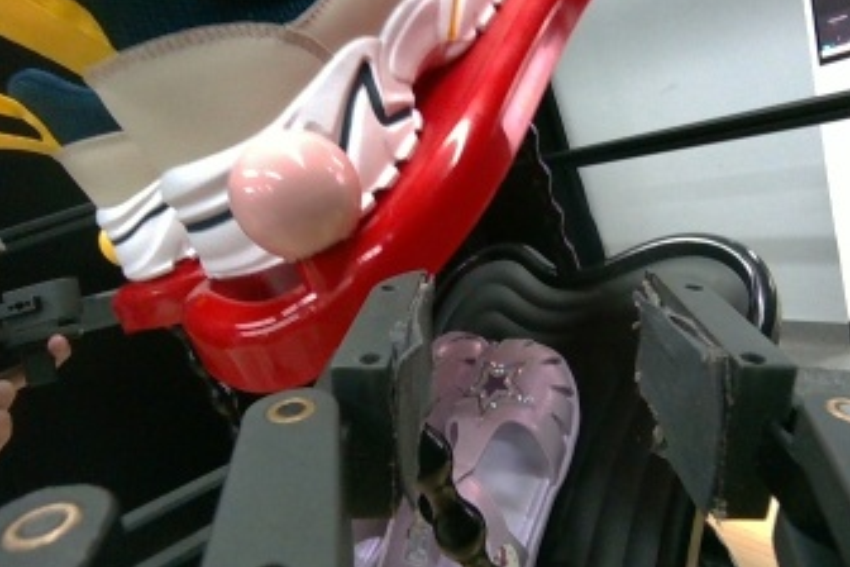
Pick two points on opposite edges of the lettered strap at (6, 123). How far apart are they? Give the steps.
Real span ≈ 2.1 cm
Edge pixels: (5, 147), (9, 99)
Span in pixels = √((9 − 5)² + (147 − 99)²) = 48 px
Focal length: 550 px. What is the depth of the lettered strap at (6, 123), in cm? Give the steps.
Depth = focal length × real span / span in pixels = 550 × 2.1 / 48 = 24.1 cm
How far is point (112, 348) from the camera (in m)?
1.075
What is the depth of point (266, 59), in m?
0.158
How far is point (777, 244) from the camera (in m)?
1.568
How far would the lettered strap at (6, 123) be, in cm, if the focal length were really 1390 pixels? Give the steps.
Depth = focal length × real span / span in pixels = 1390 × 2.1 / 48 = 60.8 cm
